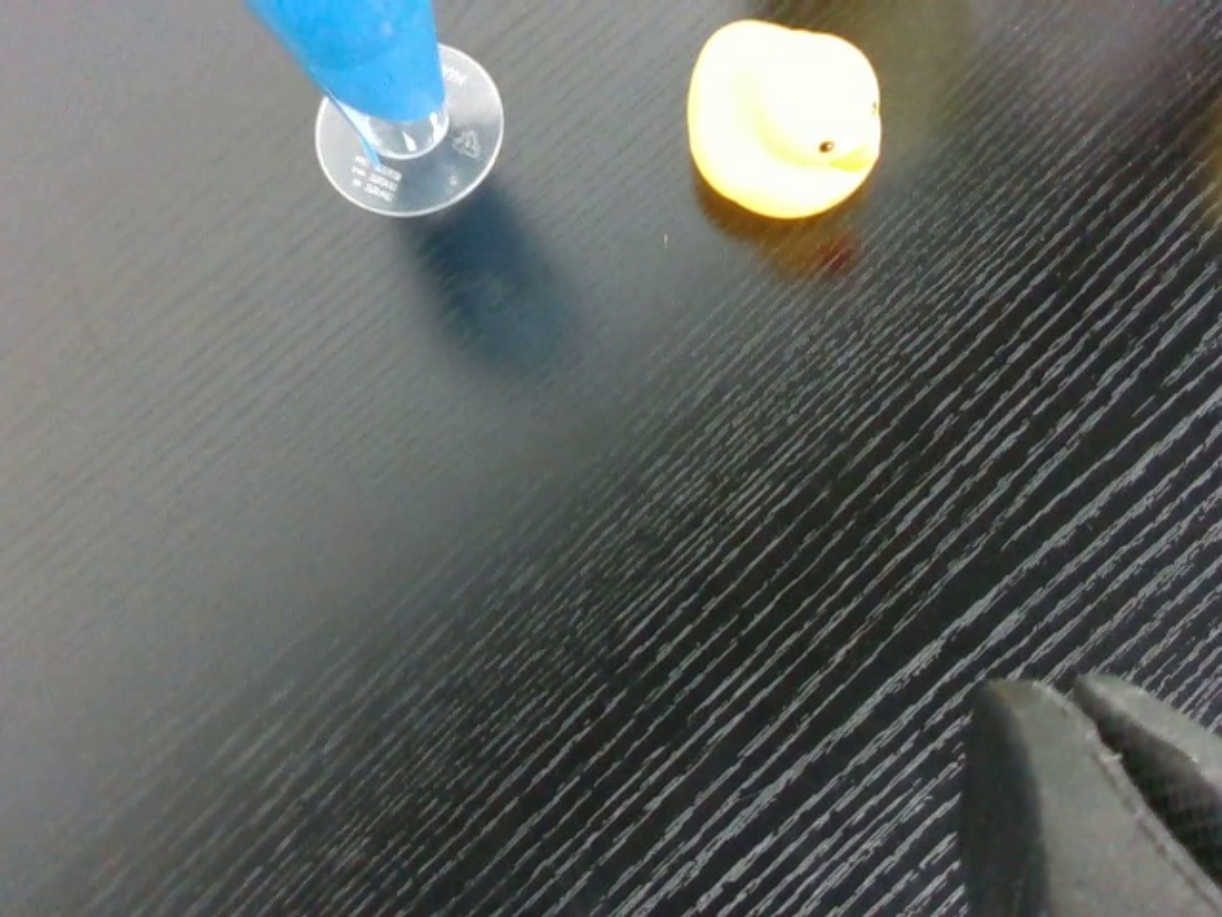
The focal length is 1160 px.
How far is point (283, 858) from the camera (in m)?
0.275
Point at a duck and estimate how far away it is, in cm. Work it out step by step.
Pixel: (783, 100)
Opposite edges: (688, 104), (879, 140)
Size in the image = √((879 − 688)² + (140 − 104)²) = 194 px
True size ≈ 5.1 cm
Depth = focal length × true size / size in the image = 1160 × 5.1 / 194 = 30.5 cm
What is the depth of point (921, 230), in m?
0.310
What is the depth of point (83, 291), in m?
0.325
